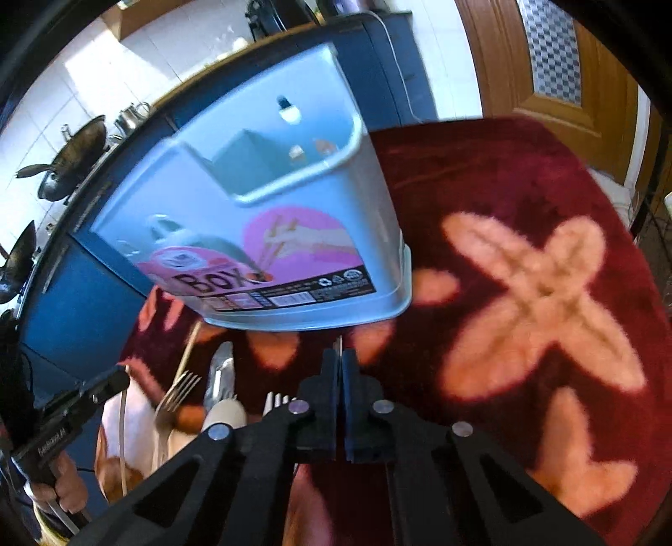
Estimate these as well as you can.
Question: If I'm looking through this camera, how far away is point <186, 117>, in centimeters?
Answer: 45.9 cm.

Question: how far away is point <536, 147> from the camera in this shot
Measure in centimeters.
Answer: 18.0 cm.

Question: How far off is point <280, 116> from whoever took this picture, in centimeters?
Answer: 11.0 cm.

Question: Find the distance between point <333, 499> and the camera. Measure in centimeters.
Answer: 10.0 cm.

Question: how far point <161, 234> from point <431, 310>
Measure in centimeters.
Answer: 15.6 cm.

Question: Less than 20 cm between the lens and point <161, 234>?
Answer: Yes.

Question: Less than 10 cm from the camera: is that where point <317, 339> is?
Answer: No.

